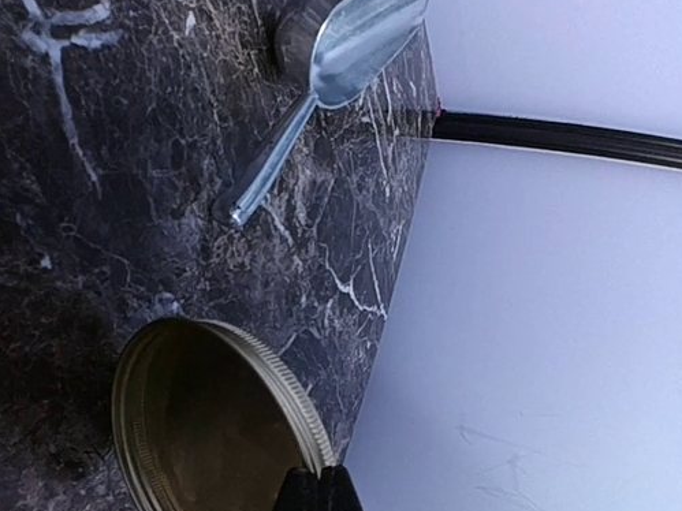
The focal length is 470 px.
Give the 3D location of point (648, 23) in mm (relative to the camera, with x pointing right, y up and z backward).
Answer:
(342, 250, -397)

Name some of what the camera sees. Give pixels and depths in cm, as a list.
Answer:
- metal scoop [347,22]: 18.1 cm
- gold lid [197,444]: 12.1 cm

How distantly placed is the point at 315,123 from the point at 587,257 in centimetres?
41.3

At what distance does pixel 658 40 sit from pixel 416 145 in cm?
31.7

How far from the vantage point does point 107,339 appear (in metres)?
0.134

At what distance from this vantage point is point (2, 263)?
9.6cm

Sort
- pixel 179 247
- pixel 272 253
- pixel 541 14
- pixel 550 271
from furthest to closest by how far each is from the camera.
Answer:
pixel 550 271 > pixel 541 14 > pixel 272 253 > pixel 179 247

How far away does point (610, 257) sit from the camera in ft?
1.655

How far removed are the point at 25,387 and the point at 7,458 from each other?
0.86 inches

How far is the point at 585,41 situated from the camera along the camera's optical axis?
0.452 m

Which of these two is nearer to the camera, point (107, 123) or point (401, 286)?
point (107, 123)

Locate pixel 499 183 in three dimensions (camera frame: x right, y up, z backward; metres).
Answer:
(0.211, 0.094, -0.595)

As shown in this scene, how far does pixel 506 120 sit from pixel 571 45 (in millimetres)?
156

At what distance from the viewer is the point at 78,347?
123 millimetres

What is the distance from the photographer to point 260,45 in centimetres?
19.0

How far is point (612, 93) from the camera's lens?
0.502 m

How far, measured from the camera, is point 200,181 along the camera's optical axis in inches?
6.60

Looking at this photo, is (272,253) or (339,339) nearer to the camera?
(272,253)
